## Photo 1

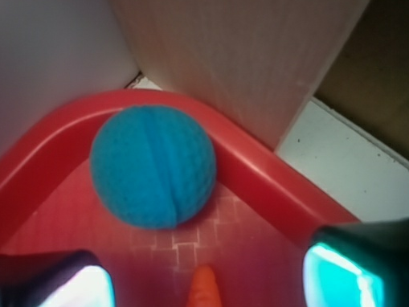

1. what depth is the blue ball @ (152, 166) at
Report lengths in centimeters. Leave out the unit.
7
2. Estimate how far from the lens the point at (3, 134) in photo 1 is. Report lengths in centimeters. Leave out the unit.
9
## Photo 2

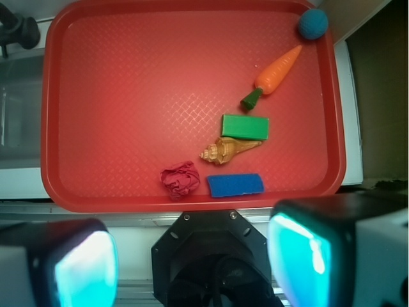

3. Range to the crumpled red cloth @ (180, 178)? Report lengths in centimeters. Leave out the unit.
26
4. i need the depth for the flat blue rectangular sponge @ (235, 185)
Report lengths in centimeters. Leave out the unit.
27
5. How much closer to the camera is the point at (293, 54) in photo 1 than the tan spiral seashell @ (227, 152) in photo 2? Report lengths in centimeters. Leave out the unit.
21
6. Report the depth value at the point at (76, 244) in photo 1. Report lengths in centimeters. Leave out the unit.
10
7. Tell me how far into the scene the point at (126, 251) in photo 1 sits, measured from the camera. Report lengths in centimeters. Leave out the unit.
10
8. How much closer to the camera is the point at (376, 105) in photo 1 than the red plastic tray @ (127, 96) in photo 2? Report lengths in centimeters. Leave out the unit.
19
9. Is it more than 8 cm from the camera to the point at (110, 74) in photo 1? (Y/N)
Y
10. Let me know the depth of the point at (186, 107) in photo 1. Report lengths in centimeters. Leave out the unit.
10
